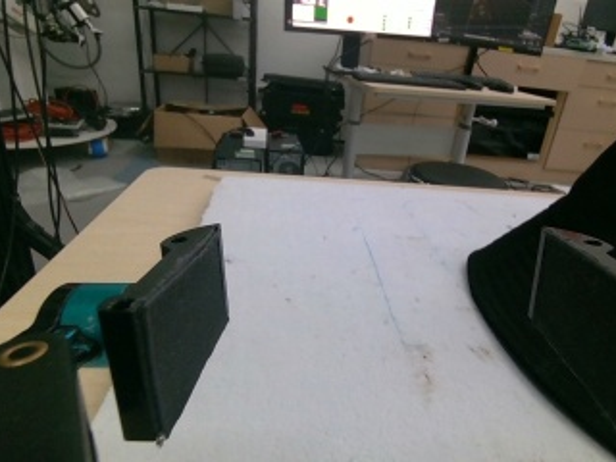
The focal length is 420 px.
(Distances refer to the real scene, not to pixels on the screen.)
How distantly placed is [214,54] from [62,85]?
101.4cm

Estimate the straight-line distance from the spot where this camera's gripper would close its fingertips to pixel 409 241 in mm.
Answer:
234

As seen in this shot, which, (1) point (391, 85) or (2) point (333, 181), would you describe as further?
(1) point (391, 85)

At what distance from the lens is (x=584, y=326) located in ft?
0.266

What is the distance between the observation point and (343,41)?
68.97 inches

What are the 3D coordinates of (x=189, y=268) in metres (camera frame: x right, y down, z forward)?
(-0.022, 0.007, 0.082)

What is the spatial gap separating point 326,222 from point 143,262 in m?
0.147

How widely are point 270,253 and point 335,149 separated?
2.638 meters

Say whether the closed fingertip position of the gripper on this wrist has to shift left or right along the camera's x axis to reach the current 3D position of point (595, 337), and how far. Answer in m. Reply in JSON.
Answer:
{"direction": "right", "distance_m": 0.038}

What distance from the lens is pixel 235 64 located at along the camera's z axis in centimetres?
283.9

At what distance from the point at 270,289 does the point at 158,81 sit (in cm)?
310.6

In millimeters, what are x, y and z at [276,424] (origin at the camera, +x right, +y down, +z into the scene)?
(-13, 80, 174)

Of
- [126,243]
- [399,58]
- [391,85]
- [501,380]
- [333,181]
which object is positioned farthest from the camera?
[399,58]

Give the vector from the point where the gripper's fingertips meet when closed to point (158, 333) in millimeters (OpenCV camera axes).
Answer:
(-42, 9, -42)

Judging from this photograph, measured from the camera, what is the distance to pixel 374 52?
7.663ft

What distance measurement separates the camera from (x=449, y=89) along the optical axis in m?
1.522

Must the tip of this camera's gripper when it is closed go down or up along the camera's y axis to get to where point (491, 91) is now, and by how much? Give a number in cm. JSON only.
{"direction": "up", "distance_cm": 57.3}

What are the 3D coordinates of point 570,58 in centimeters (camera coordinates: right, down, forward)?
(162.7, -106.8, 245.5)

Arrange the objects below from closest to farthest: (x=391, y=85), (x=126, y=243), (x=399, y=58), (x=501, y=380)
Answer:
(x=501, y=380) < (x=126, y=243) < (x=391, y=85) < (x=399, y=58)

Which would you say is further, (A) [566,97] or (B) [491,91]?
(A) [566,97]

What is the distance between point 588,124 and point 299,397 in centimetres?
315.5

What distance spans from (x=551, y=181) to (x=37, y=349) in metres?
3.241

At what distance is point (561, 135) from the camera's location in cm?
265.3

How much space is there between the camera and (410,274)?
29.0 centimetres

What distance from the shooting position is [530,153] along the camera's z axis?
2734 millimetres

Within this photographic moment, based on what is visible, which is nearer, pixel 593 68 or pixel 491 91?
pixel 491 91

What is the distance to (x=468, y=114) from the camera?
1963mm
